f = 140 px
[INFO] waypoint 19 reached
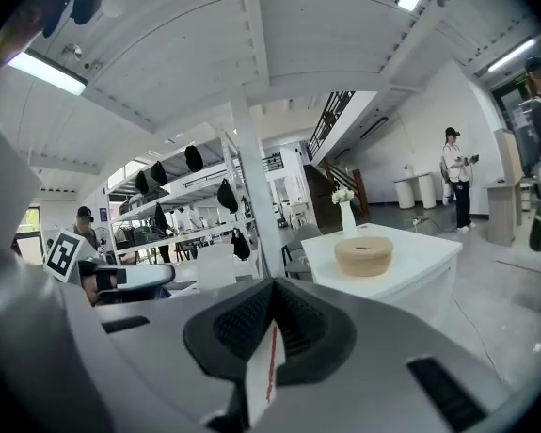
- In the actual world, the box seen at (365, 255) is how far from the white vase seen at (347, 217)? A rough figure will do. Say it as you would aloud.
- fifty-eight centimetres
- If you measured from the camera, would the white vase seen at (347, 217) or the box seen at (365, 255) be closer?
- the box
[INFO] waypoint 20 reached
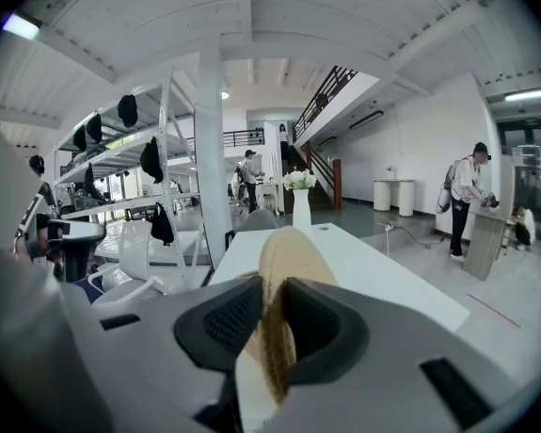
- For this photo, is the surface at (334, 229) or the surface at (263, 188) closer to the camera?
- the surface at (334, 229)
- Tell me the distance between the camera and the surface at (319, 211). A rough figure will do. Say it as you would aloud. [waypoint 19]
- three hundred sixty centimetres
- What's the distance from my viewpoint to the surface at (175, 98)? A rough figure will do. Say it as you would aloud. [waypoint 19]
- one hundred thirty-eight centimetres
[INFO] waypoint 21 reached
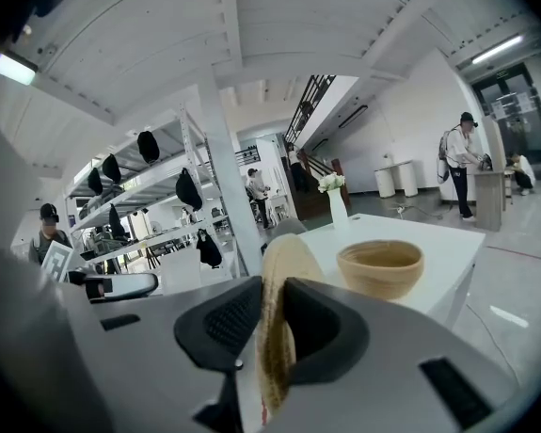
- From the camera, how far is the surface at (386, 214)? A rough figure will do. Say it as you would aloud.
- two hundred three centimetres
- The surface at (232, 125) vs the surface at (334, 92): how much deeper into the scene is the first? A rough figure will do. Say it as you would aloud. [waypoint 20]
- two hundred ninety-nine centimetres
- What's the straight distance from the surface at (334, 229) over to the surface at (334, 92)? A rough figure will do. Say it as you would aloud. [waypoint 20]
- four hundred seven centimetres
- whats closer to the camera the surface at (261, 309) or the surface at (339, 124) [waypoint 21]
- the surface at (261, 309)
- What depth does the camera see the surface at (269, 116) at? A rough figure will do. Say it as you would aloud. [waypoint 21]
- five hundred fifty centimetres
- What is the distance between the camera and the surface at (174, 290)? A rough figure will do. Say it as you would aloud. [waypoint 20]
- one hundred six centimetres
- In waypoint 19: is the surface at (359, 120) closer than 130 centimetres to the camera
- no
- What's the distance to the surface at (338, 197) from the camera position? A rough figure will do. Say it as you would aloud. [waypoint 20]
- three hundred twenty-eight centimetres
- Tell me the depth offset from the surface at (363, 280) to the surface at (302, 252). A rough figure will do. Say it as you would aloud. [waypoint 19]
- one hundred twenty-seven centimetres
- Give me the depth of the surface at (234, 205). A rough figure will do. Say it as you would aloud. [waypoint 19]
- one hundred twelve centimetres
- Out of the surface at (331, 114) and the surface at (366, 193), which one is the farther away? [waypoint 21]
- the surface at (366, 193)
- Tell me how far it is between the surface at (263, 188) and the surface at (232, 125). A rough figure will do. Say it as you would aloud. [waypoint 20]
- four hundred sixty-one centimetres
